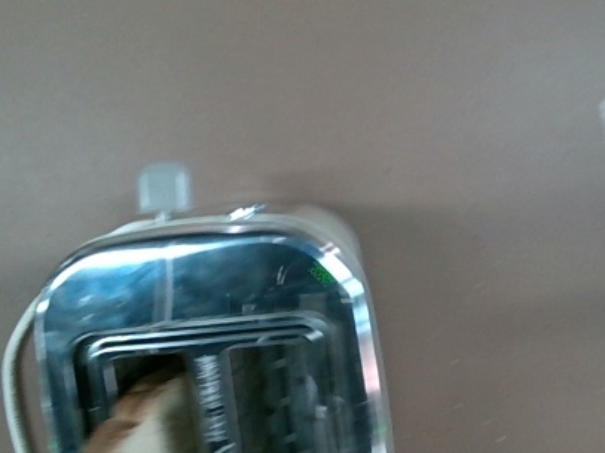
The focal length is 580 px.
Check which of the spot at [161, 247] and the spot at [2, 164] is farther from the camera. the spot at [2, 164]
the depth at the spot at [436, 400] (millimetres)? 439 millimeters
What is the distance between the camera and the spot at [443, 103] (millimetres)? 422 millimeters
